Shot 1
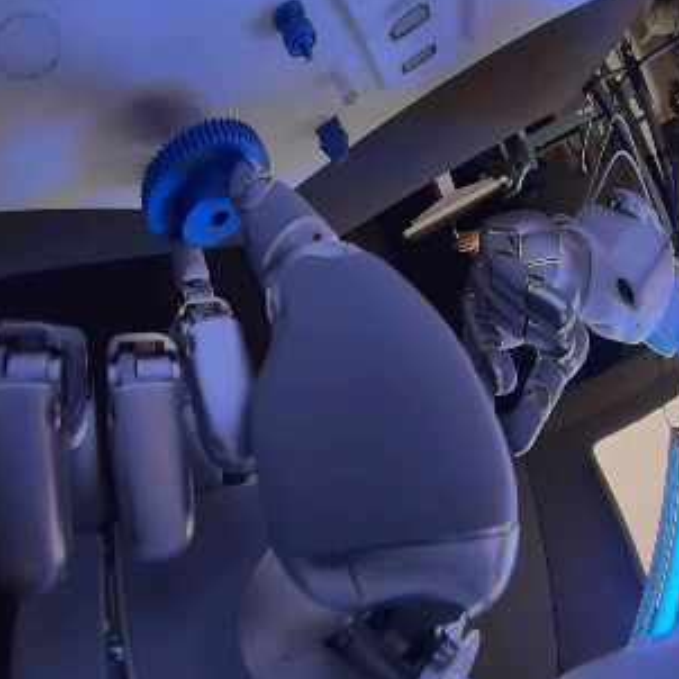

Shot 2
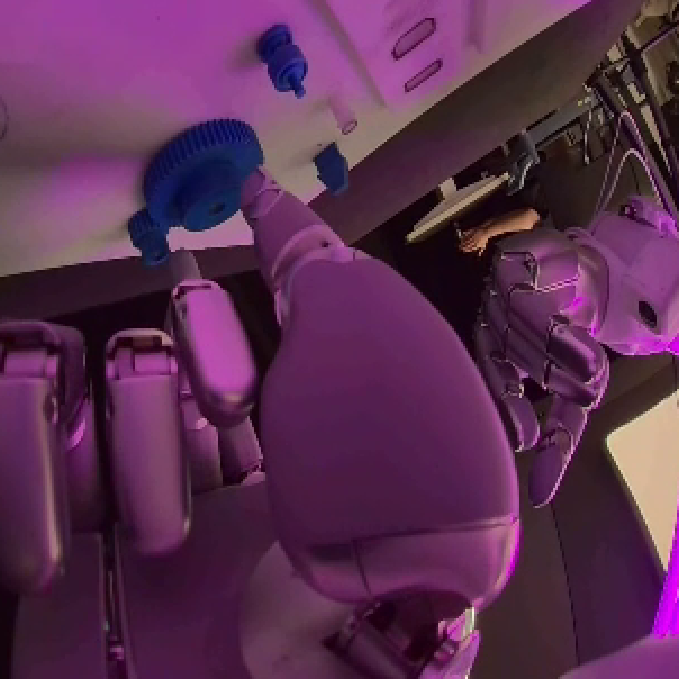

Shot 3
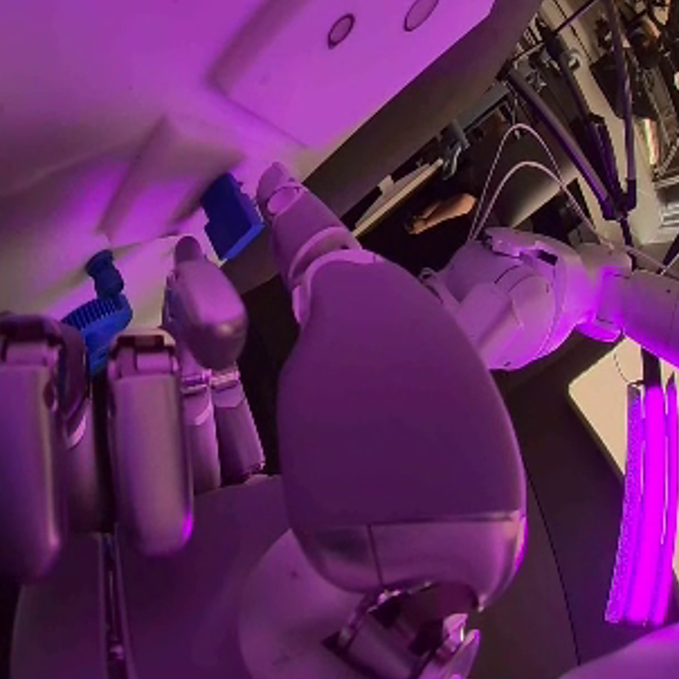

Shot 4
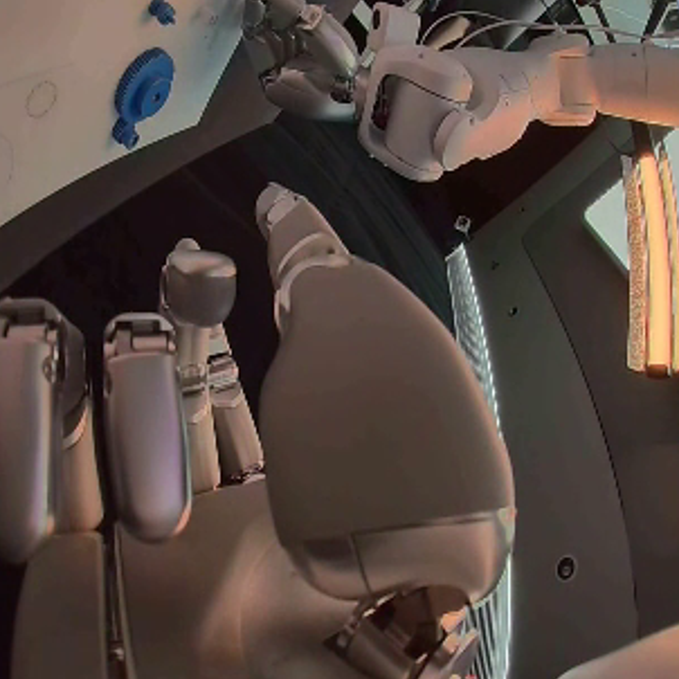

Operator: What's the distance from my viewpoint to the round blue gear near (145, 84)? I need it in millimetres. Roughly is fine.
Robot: roughly 171 millimetres
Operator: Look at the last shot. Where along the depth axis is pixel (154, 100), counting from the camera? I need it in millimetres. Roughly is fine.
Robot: roughly 189 millimetres
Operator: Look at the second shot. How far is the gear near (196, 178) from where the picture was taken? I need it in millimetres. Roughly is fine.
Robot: roughly 111 millimetres
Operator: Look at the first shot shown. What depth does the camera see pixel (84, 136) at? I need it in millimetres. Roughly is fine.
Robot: roughly 87 millimetres
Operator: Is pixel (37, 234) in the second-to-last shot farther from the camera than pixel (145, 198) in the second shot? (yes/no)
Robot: no
